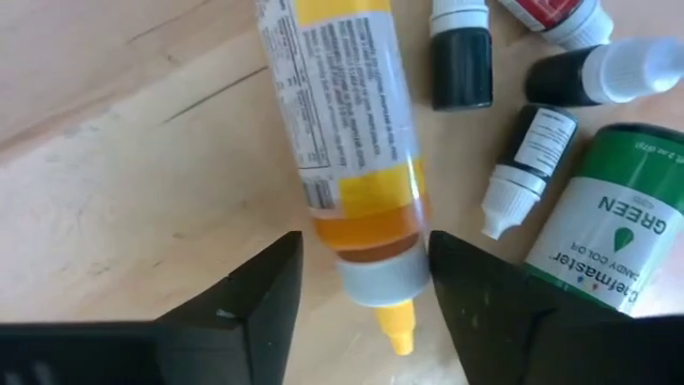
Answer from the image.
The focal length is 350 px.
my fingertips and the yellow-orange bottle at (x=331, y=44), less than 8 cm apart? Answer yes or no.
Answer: yes
